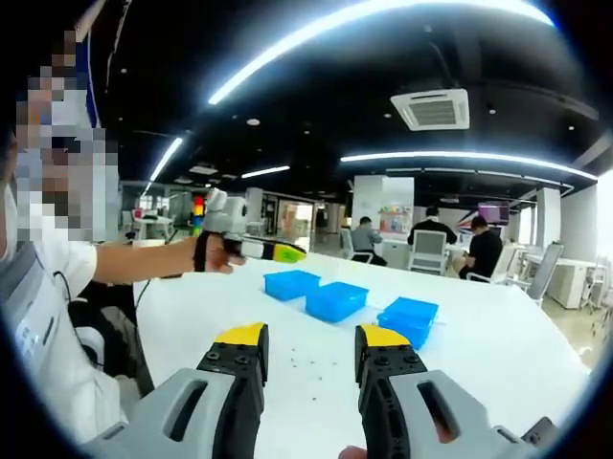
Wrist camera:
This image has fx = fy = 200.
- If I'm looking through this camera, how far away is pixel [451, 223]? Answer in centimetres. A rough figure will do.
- around 434 cm
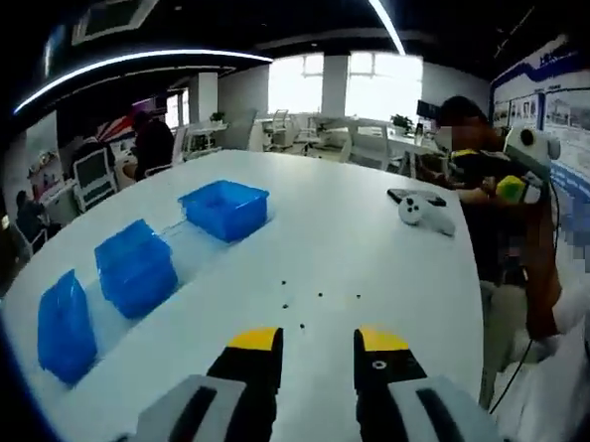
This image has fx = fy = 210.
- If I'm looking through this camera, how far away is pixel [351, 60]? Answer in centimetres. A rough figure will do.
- around 357 cm
